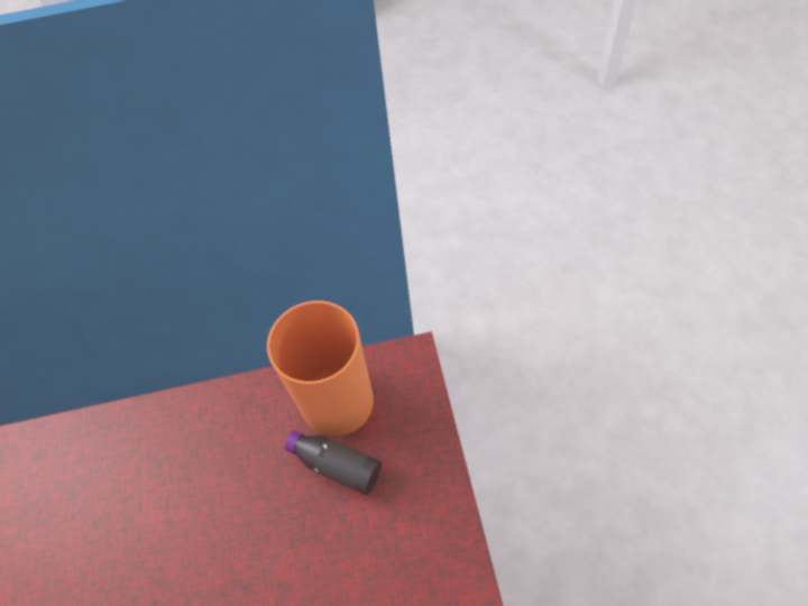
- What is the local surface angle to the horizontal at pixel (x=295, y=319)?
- 89°
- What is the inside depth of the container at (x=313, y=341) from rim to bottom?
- 18.7 cm
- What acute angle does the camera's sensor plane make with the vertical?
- 60°
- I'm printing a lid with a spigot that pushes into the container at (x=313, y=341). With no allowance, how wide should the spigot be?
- 10.5 cm
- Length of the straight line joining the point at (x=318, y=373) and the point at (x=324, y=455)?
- 14.2 cm
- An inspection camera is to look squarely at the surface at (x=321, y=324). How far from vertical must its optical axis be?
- 89°
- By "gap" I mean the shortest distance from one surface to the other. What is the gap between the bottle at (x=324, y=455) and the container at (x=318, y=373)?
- 0.8 cm
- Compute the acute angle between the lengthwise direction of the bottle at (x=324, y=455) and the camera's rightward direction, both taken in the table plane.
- 25°
